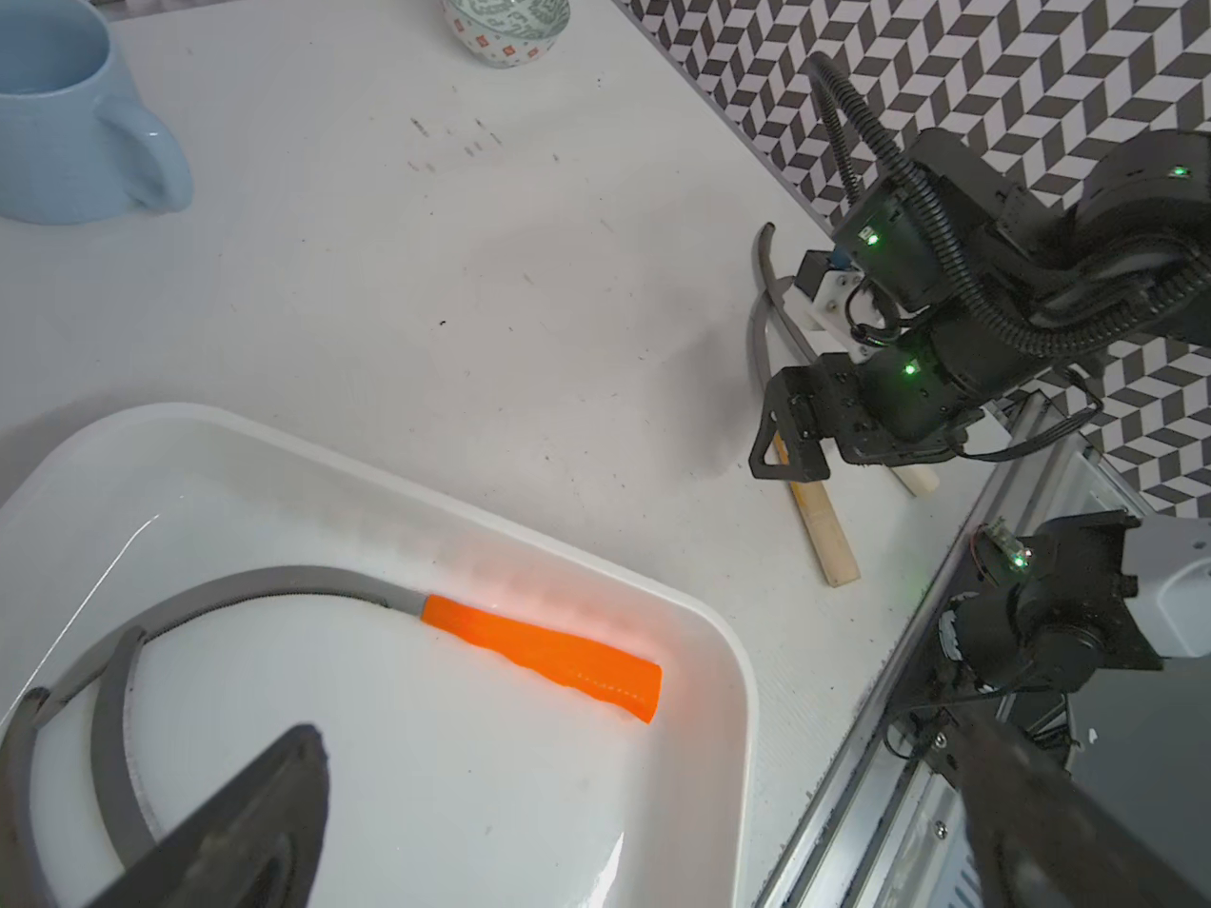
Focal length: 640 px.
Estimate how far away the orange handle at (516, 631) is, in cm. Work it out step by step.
Actual span ≈ 14.3 cm
Endpoints: (433, 594), (658, 696)
Span in the image = √((658 − 433)² + (696 − 594)²) = 247 px
Depth = focal length × actual span ÷ span in the image = 640 × 14.3 ÷ 247 = 37.1 cm
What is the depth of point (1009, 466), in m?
0.605
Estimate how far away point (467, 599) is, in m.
0.372
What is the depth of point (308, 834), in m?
0.088
